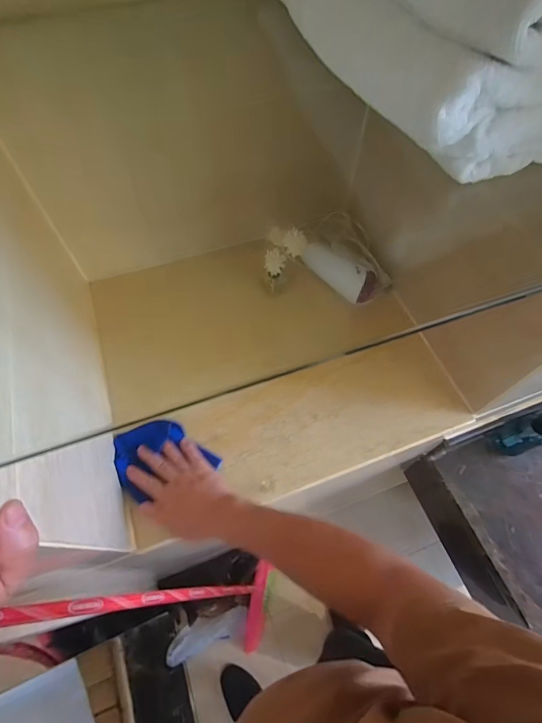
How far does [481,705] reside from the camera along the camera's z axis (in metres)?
0.230

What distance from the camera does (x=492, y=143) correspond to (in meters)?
0.262

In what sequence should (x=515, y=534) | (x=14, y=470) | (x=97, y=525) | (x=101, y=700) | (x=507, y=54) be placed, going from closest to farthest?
1. (x=507, y=54)
2. (x=14, y=470)
3. (x=97, y=525)
4. (x=515, y=534)
5. (x=101, y=700)

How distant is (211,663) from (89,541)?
3.509 ft

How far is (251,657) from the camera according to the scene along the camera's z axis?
3.885 ft

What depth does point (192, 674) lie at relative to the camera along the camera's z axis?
1156 millimetres

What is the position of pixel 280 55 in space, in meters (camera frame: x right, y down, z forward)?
(0.017, -0.532, 0.646)

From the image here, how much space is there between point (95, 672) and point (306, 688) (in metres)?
1.163

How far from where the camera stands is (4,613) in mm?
456

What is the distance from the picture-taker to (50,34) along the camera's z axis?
22.60 inches

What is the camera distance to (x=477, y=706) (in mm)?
231

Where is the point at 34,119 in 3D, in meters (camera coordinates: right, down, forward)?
(-0.384, -0.393, 0.603)

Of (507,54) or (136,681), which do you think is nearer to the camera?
(507,54)

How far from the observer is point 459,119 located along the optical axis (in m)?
0.241

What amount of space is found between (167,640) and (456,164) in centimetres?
145.7

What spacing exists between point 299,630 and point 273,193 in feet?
4.334

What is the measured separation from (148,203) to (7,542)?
2.249 feet

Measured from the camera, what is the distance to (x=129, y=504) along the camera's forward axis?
1.848 ft

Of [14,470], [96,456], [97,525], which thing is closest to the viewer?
[14,470]

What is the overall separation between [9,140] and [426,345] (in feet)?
2.563

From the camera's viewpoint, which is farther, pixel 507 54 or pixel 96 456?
pixel 96 456

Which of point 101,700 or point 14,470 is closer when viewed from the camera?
point 14,470

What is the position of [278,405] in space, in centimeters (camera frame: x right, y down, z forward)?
(1.3, 7.9, 66.3)
